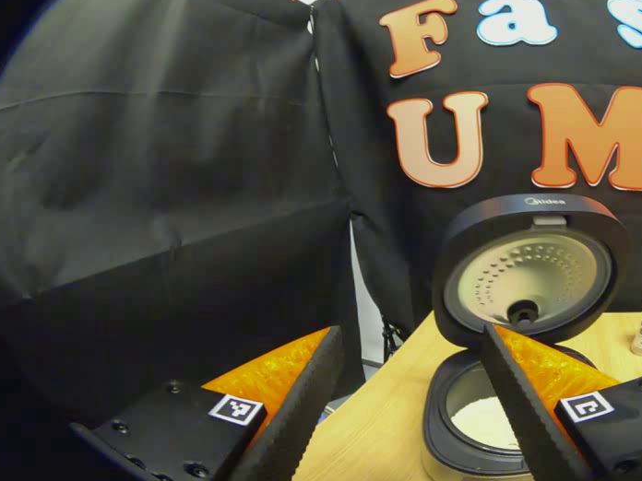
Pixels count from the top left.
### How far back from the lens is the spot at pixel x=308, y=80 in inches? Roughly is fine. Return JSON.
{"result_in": 39}

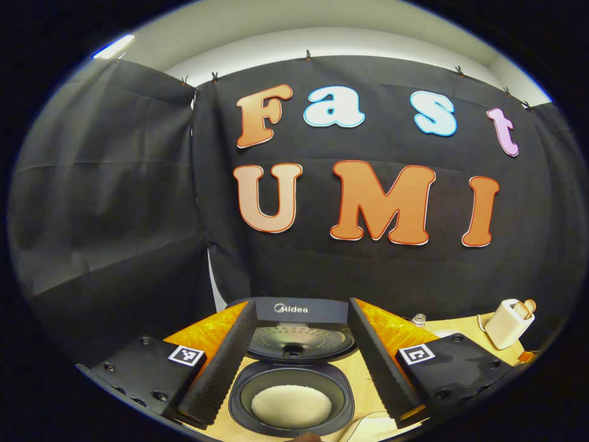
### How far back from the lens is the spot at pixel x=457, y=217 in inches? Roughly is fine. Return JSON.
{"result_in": 20}

